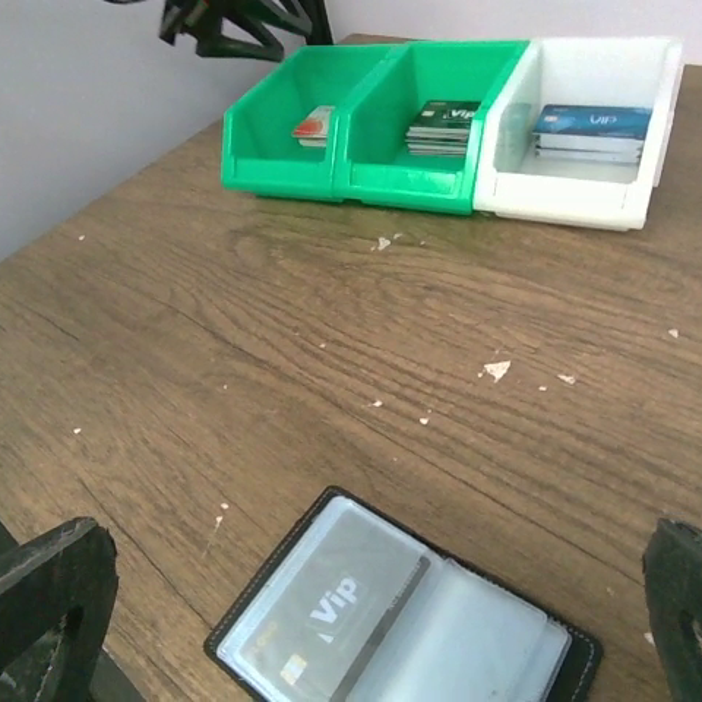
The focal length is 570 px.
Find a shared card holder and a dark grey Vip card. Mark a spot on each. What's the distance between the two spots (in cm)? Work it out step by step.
Shared card holder: pixel (359, 613), depth ~ 26.6 cm
Dark grey Vip card: pixel (316, 639), depth ~ 26.1 cm
Gap in the image plane ~ 2.2 cm
Depth gap = 26.6 - 26.1 = 0.5 cm
Total distance = sqrt(gap in the image plane**2 + depth gap**2) = sqrt(2.2**2 + 0.5**2) = 2.3 cm
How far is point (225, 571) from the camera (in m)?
0.304
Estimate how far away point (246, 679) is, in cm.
25.6
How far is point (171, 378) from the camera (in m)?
0.410
